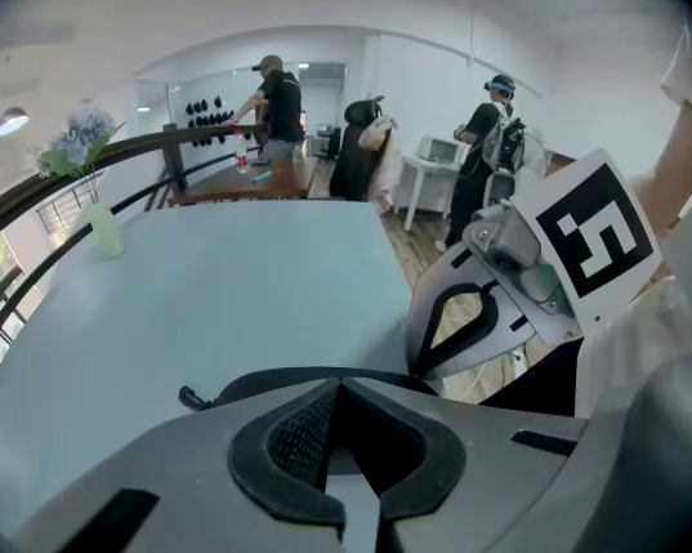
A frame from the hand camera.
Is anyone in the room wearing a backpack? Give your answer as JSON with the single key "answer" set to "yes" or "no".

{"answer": "yes"}

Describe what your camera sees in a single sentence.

A fisheye view over a pale table in a white-walled room, with a gripper's jaws at the bottom, a second gripper bearing a black-and-white marker on the right, a vase of flowers on the left, and two people in dark tops in the background.

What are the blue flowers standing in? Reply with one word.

Vase

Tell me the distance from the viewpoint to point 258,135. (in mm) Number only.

1711

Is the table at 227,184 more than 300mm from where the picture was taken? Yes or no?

yes

